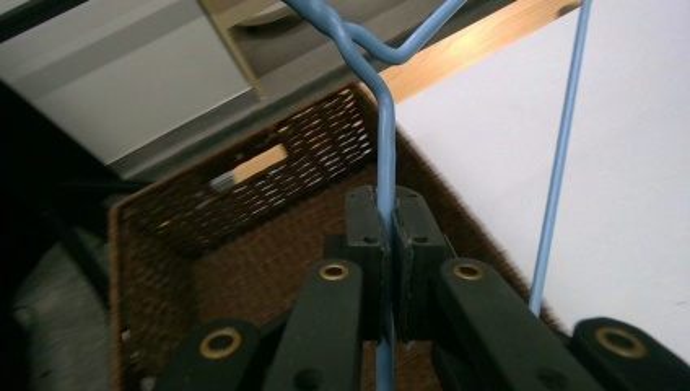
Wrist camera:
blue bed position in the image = Not visible.
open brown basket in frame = Yes.
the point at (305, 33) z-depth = 161.8cm.
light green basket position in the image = No light green basket in view.
